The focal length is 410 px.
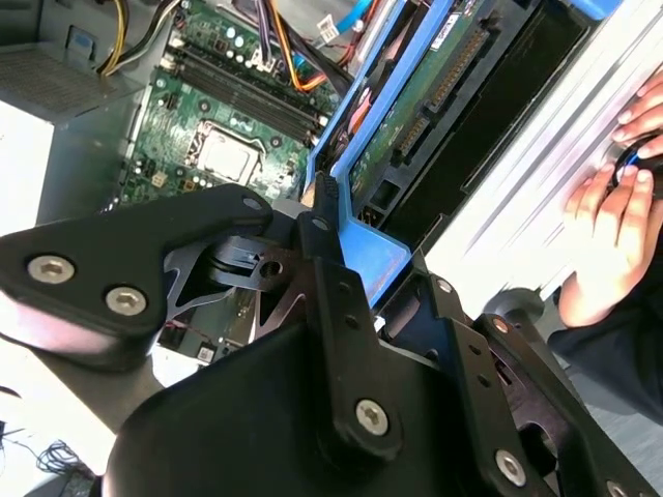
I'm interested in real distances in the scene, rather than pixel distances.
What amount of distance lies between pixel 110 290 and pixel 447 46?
0.122 m

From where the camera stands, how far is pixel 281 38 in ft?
1.030

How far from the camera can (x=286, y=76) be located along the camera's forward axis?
356 mm

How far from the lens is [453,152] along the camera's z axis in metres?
0.139

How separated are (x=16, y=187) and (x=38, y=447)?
2124mm

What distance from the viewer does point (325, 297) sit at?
0.274 feet

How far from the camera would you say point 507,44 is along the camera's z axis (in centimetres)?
12.4

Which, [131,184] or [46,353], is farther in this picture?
[131,184]

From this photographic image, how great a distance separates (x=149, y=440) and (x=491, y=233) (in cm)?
48.0

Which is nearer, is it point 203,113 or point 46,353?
point 46,353

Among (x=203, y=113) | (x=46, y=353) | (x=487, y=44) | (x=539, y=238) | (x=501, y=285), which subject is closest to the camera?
(x=46, y=353)

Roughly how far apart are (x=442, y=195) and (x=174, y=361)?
11.22 inches

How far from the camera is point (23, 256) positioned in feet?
0.209

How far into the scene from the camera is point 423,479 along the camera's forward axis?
0.214ft

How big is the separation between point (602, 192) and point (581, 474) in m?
0.425

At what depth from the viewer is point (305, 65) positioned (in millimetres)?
342

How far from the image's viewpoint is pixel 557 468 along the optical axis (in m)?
0.087

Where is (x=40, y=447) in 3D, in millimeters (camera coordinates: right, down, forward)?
(-1306, 912, 1831)

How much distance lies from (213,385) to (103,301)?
0.072 feet

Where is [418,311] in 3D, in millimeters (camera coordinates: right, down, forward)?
(26, 19, 122)

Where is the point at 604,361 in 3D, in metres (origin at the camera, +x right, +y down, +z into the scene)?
(0.375, 0.159, 0.555)

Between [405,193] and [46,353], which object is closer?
[46,353]

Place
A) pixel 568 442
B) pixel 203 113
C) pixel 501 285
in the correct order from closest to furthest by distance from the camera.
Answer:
pixel 568 442, pixel 203 113, pixel 501 285
